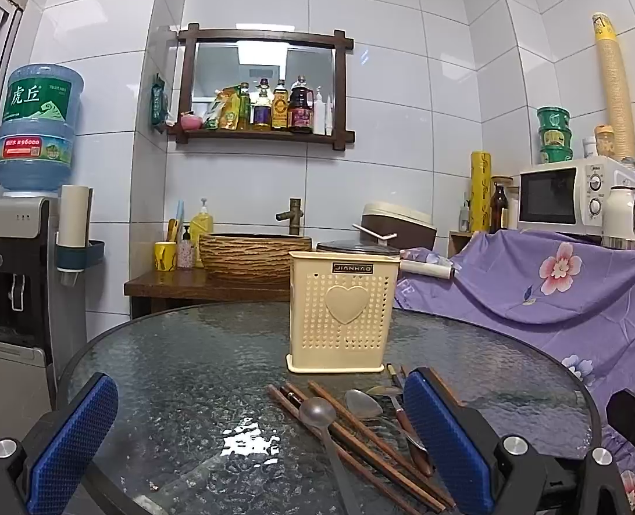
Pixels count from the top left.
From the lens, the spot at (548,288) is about 0.891 m away.
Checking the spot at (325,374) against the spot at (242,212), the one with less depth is the spot at (325,374).
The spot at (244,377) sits 0.427 m from the camera.
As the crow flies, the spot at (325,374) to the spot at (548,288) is 0.806 m.
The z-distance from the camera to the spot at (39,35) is 0.844 m.
